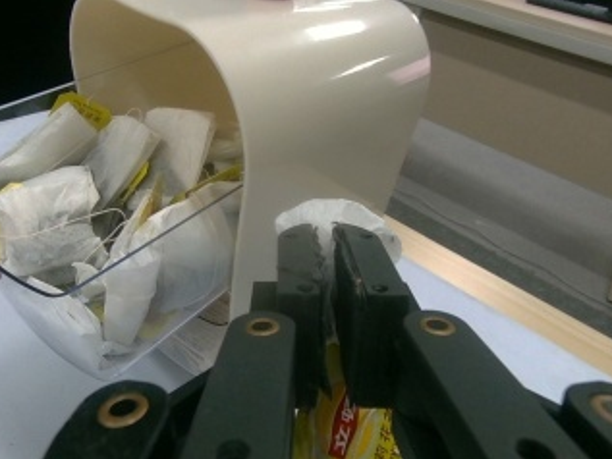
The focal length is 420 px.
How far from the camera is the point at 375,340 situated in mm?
80

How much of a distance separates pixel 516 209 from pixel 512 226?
0.497ft

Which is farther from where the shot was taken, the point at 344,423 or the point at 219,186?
the point at 219,186

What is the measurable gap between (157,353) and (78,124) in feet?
0.511

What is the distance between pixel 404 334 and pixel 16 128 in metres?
0.208

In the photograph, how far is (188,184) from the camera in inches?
8.08

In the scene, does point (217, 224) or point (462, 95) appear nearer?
point (217, 224)

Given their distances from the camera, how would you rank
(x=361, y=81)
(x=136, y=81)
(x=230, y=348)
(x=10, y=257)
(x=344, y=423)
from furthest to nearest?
(x=136, y=81) > (x=361, y=81) > (x=10, y=257) > (x=344, y=423) > (x=230, y=348)

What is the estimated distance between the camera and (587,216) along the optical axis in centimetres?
193.2

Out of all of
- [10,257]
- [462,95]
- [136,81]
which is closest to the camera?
[10,257]

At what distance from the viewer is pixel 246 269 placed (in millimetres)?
189

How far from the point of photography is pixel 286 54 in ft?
0.521

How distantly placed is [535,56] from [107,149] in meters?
1.503

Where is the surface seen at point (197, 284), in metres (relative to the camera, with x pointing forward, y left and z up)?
(0.170, 0.044, -0.023)

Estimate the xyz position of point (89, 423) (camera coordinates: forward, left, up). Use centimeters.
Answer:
(5.1, 2.7, -2.5)

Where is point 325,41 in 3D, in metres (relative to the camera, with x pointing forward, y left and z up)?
(0.177, -0.008, 0.079)

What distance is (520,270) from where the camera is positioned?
1552 millimetres

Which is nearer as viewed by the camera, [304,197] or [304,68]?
[304,68]

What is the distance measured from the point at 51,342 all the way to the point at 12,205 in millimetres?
57

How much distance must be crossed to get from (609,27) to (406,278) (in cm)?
141.2

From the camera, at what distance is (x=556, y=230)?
180.3cm

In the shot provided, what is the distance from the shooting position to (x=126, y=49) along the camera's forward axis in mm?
210

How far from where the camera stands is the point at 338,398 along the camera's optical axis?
0.297 ft
